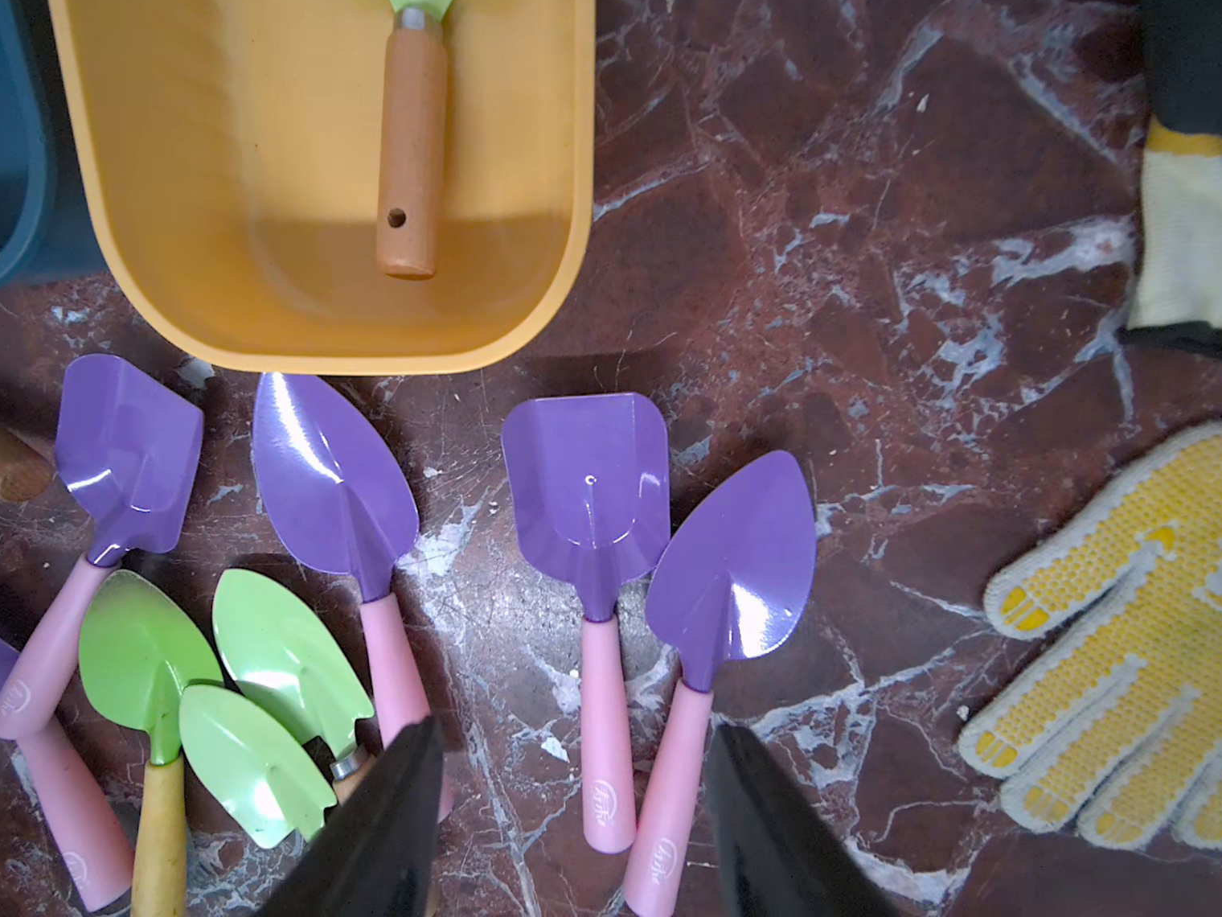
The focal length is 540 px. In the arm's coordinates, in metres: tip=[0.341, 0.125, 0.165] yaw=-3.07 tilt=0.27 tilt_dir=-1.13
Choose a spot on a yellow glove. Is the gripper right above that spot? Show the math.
Yellow glove: pixel (1149, 724)
Spot straight below the gripper: (609, 488)
Error right in the image ≈ 0.244 m
Error up in the image ≈ -0.098 m
Image right, in the arm's axes = (cos(yaw), sin(yaw)) = (cos(-3.07), sin(-3.07)) = (-0.997, -0.072)
Image up, in the arm's axes = (-sin(yaw), cos(yaw)) = (0.072, -0.997)
Move = error right * image right + error up * image up = 0.244 * (-0.997, -0.072) + (-0.098) * (0.072, -0.997) = (-0.250, 0.080) m
New position = tip + move = (0.341, 0.125) + (-0.250, 0.080) = (0.091, 0.205) m
Distance to move = sqrt((-0.250)^2 + 0.080^2) = 0.262 m
Lined up (within 0.02 m)? 0.262 >= 0.02, so no
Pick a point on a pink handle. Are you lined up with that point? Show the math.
Pink handle: pixel (45, 667)
Spot straight below the gripper: (609, 488)
Error right in the image ≈ -0.283 m
Error up in the image ≈ -0.095 m
Image right, in the arm's axes = (cos(yaw), sin(yaw)) = (cos(-3.07), sin(-3.07)) = (-0.997, -0.072)
Image up, in the arm's axes = (-sin(yaw), cos(yaw)) = (0.072, -0.997)
Move = error right * image right + error up * image up = -0.283 * (-0.997, -0.072) + (-0.095) * (0.072, -0.997) = (0.275, 0.115) m
New position = tip + move = (0.341, 0.125) + (0.275, 0.115) = (0.616, 0.240) m
Distance to move = sqrt(0.275^2 + 0.115^2) = 0.298 m
Lined up (within 0.02 m)? 0.298 >= 0.02, so no
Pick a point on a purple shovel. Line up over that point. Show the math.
Purple shovel: pixel (586, 449)
Spot straight below the gripper: (609, 488)
Error right in the image ≈ -0.011 m
Error up in the image ≈ 0.017 m
Image right, in the arm's axes = (cos(yaw), sin(yaw)) = (cos(-3.07), sin(-3.07)) = (-0.997, -0.072)
Image up, in the arm's axes = (-sin(yaw), cos(yaw)) = (0.072, -0.997)
Move = error right * image right + error up * image up = -0.011 * (-0.997, -0.072) + 0.017 * (0.072, -0.997) = (0.012, -0.016) m
New position = tip + move = (0.341, 0.125) + (0.012, -0.016) = (0.353, 0.109) m
Distance to move = sqrt(0.012^2 + (-0.016)^2) = 0.02000 m
Lined up before moving (within 0.02 m)? 0.02000 >= 0.02, so no
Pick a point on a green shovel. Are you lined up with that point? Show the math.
Green shovel: pixel (147, 653)
Spot straight below the gripper: (609, 488)
Error right in the image ≈ -0.241 m
Error up in the image ≈ -0.094 m
Image right, in the arm's axes = (cos(yaw), sin(yaw)) = (cos(-3.07), sin(-3.07)) = (-0.997, -0.072)
Image up, in the arm's axes = (-sin(yaw), cos(yaw)) = (0.072, -0.997)
Move = error right * image right + error up * image up = -0.241 * (-0.997, -0.072) + (-0.094) * (0.072, -0.997) = (0.234, 0.111) m
New position = tip + move = (0.341, 0.125) + (0.234, 0.111) = (0.575, 0.236) m
Distance to move = sqrt(0.234^2 + 0.111^2) = 0.259 m
Lined up (within 0.02 m)? 0.259 >= 0.02, so no
